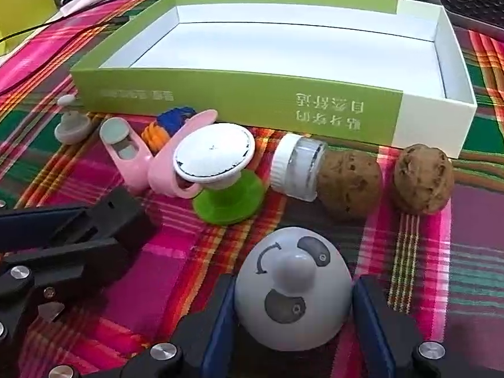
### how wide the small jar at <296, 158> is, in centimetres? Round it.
Around 2 centimetres, I'd say.

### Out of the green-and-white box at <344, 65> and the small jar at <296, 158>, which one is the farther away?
The green-and-white box sits farther back.

